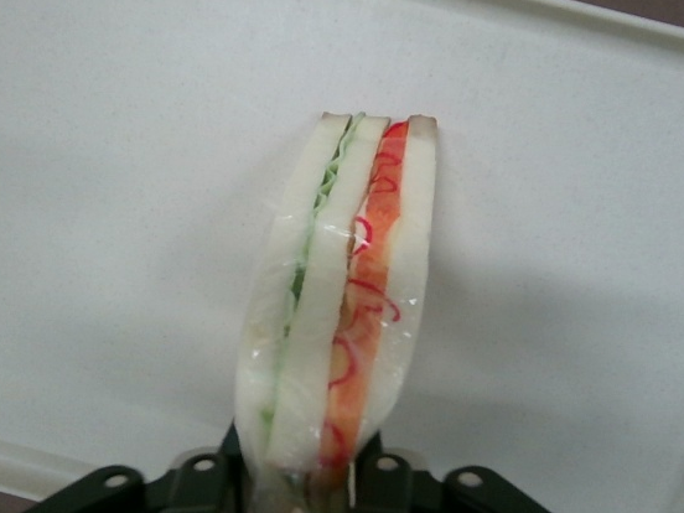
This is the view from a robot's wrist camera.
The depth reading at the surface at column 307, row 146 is 0.185 m.
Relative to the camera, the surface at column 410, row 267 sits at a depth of 0.149 m.
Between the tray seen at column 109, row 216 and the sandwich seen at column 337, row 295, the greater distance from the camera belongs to the tray.
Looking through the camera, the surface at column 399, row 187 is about 0.167 m away.
